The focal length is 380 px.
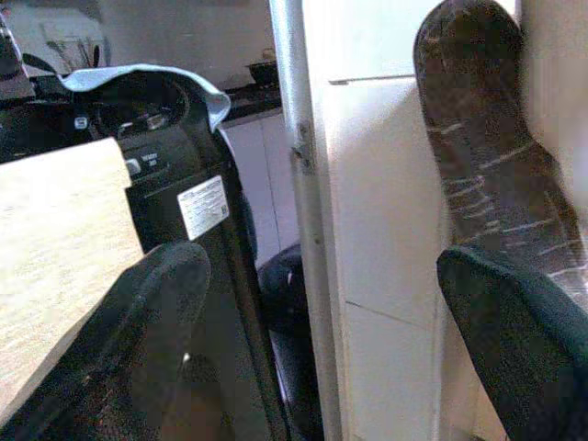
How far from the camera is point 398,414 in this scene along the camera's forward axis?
1.682ft

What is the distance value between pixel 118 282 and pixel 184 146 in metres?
0.297

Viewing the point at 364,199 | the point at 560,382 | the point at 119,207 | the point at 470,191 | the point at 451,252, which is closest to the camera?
the point at 560,382

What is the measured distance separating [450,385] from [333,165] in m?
0.301

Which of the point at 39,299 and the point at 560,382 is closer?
the point at 560,382

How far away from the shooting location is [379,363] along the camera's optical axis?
1.621 ft

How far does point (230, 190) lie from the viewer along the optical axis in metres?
0.397

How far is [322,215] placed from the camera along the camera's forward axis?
1.455ft

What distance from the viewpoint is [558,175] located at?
190mm

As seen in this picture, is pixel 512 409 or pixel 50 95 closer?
pixel 512 409

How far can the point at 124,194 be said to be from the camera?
28.6 cm

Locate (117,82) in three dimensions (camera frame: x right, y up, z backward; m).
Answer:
(-0.210, 0.162, -0.424)

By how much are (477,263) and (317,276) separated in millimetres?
404

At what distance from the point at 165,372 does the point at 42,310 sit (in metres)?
0.219

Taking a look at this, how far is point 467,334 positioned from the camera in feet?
0.295

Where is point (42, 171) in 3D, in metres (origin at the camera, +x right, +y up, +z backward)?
(-0.167, 0.033, -0.240)

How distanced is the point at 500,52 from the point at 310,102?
9.03 inches

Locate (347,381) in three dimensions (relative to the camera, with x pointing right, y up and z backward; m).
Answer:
(0.072, -0.235, -0.546)

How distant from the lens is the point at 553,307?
2.56 inches

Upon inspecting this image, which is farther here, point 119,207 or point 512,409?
point 119,207

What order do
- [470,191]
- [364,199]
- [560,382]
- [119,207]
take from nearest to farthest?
[560,382]
[470,191]
[119,207]
[364,199]

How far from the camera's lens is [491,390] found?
0.080 meters

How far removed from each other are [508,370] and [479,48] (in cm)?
16.6
